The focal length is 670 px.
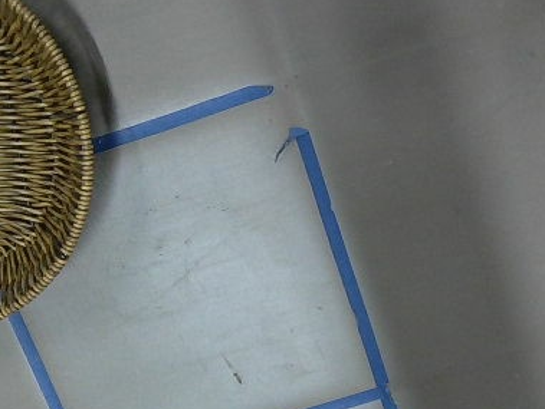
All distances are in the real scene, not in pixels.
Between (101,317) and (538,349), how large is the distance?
314mm

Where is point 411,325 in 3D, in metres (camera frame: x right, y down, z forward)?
(0.099, 0.086, 0.468)

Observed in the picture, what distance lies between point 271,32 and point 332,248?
0.494 feet

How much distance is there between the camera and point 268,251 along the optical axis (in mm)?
461

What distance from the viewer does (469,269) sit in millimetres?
458

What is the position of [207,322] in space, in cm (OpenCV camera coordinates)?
(-4.6, 8.4, 47.2)

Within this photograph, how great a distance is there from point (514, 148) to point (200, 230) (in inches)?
8.64

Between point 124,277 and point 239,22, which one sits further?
point 124,277

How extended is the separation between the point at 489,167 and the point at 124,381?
0.981ft

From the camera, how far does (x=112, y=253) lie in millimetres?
464

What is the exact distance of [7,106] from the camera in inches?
17.35

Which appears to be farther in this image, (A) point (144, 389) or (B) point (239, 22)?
(A) point (144, 389)

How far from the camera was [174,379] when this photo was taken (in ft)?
1.58

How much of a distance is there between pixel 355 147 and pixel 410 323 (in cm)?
13.3

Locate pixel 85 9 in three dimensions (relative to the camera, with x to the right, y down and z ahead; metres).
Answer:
(-0.119, -0.124, 0.432)

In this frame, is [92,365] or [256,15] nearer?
[256,15]

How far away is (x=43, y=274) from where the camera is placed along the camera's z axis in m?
0.43

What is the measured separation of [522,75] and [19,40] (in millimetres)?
320

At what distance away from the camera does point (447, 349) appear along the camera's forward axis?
0.47 meters

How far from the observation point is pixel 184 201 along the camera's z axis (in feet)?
1.49

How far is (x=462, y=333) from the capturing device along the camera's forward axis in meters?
0.47
